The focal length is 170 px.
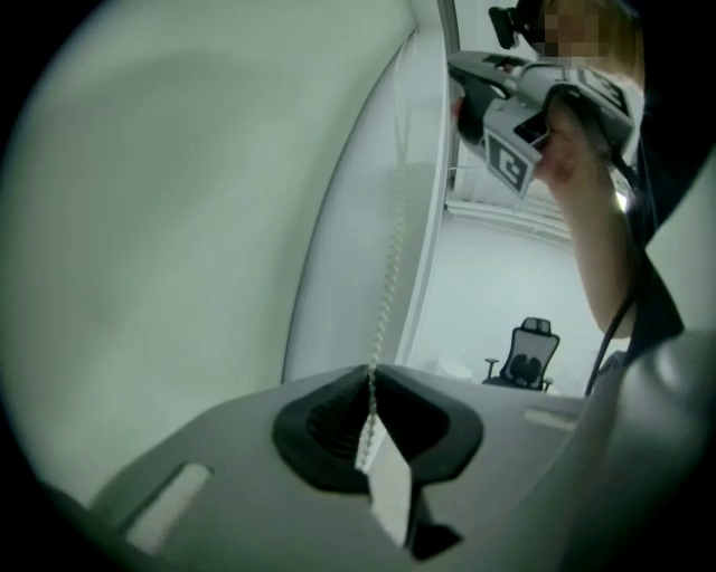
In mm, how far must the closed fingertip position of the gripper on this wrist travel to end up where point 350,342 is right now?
117

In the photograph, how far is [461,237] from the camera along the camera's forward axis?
7.002 ft

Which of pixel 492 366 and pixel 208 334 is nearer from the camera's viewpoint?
pixel 208 334

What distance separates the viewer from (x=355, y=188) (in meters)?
0.25

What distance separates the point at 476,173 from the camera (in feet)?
5.15

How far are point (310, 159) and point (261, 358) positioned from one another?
0.28 m

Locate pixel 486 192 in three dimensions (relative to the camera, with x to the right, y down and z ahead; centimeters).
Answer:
(166.6, -123.9, 180.2)

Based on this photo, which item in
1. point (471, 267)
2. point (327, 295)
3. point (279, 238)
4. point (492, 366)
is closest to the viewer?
point (279, 238)

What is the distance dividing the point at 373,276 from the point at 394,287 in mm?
32

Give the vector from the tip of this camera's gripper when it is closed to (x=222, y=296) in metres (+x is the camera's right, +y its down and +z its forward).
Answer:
(-0.151, -0.041, 0.032)

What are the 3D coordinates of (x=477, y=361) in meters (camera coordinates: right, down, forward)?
(1.520, 1.025, 1.864)

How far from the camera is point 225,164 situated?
10.7 centimetres

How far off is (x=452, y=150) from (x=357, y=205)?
6.135 feet

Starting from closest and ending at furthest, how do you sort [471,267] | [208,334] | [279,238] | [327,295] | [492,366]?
1. [208,334]
2. [279,238]
3. [327,295]
4. [492,366]
5. [471,267]

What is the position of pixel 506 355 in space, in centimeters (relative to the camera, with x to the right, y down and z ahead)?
(191.0, 95.3, 173.4)

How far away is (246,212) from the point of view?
5.74 inches

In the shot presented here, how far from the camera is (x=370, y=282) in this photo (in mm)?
223

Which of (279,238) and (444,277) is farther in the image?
(444,277)

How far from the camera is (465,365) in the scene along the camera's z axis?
1.90 meters

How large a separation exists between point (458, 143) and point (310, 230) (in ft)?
5.96

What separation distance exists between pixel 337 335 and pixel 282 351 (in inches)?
3.79

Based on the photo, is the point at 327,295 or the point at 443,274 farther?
the point at 443,274

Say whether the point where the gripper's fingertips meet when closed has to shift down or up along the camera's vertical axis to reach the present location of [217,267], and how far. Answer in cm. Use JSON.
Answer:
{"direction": "up", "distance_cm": 7.0}

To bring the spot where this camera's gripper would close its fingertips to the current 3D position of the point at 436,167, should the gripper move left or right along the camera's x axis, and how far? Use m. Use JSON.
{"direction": "right", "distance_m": 0.106}

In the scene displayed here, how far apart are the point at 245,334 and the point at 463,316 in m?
2.39

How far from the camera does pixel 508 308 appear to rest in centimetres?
180.8

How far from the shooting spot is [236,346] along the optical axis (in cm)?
16.6
